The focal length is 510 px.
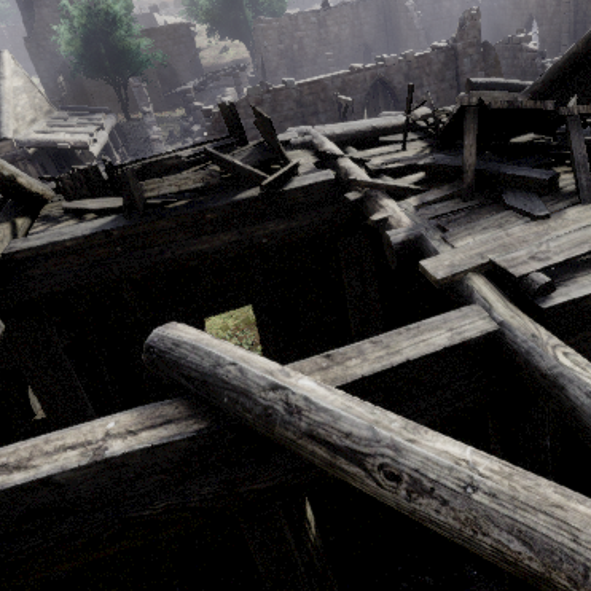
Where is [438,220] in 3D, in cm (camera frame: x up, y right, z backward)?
(84, 162, -546)

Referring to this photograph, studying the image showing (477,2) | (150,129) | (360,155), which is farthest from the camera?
(477,2)

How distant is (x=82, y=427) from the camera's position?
3.93 metres

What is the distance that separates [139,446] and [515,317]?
9.40 ft

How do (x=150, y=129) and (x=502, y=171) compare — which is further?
(x=150, y=129)

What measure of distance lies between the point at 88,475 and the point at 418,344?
2417 mm

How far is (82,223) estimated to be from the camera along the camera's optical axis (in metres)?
7.27

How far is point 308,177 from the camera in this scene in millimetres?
7412

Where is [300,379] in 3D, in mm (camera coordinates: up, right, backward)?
(-526, 58, -3322)

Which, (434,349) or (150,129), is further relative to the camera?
(150,129)

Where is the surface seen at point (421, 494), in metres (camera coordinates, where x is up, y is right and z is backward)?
(-0.97, 0.64, -2.53)

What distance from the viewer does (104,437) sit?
12.5 feet

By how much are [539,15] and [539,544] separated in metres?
43.0

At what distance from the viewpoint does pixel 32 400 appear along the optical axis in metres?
11.5

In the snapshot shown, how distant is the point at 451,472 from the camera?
8.11 feet

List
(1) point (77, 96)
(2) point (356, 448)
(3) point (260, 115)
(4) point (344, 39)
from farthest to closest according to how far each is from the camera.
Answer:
1. (1) point (77, 96)
2. (4) point (344, 39)
3. (3) point (260, 115)
4. (2) point (356, 448)

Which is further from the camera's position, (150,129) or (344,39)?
(344,39)

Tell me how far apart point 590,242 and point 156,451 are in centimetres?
395

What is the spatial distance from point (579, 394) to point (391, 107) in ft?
69.0

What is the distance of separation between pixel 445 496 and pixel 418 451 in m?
0.26

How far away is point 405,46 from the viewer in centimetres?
3713

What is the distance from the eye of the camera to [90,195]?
803cm

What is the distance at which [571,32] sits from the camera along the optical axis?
31.9 meters
